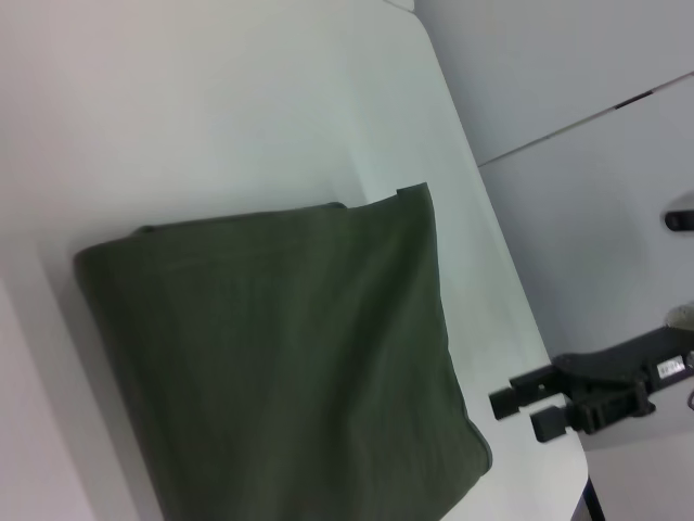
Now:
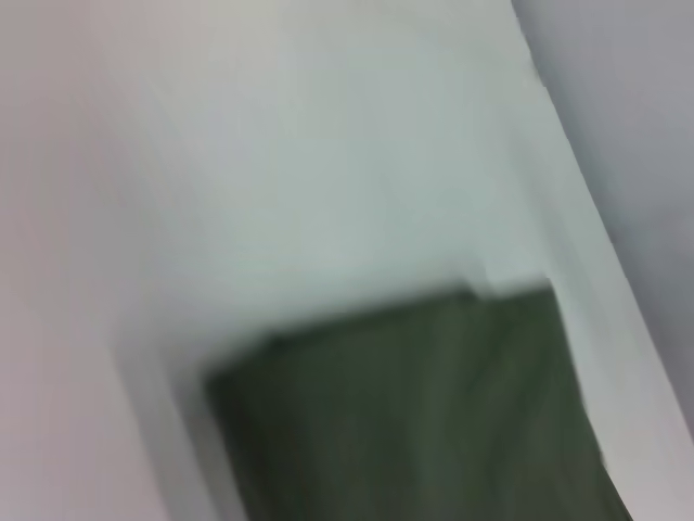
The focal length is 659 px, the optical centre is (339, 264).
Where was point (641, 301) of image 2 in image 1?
[509, 237]
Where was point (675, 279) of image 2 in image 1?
[538, 217]
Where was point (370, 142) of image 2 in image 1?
[255, 79]
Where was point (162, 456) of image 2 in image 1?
[55, 361]
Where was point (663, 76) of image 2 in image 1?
[531, 28]
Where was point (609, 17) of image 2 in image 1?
out of view
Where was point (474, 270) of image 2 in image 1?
[355, 204]
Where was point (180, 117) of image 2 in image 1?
[62, 46]
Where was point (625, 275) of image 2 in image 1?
[496, 213]
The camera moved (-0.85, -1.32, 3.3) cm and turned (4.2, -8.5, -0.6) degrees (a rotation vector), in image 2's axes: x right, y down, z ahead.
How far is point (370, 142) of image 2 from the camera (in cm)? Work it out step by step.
Same point in image 1: (255, 79)
Lens distortion: small
Without the rotation = (255, 79) rotated by (-4.2, 8.5, 0.6) degrees = (356, 131)
Shift in x = 356 - 370 = -14 px
Pixels from centre = 356 - 339 = 17 px
Depth = (focal length * move right - pixels from centre * move ahead) / shift = (659 * (-0.85) - 17 * 3.3) / (-14) = (-560.15 - 56.1) / (-14) = -616.25 / (-14) = 44.0 cm
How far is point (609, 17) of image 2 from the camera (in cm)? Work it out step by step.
Same point in image 1: out of view, so can't triangulate
Estimated depth ~ 73.9 cm
